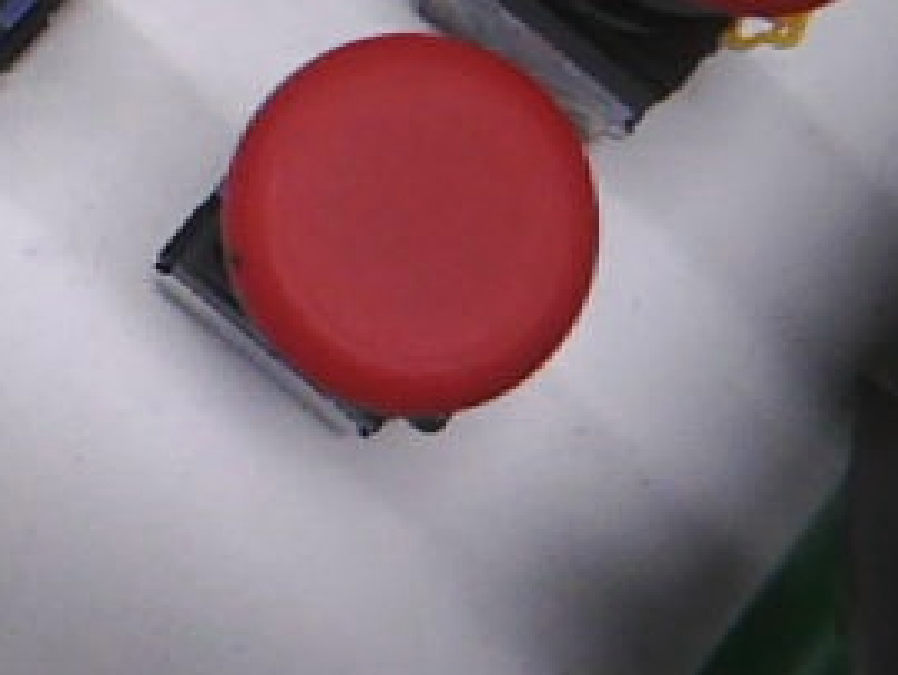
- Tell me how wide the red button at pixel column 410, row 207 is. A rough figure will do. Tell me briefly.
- 4 cm
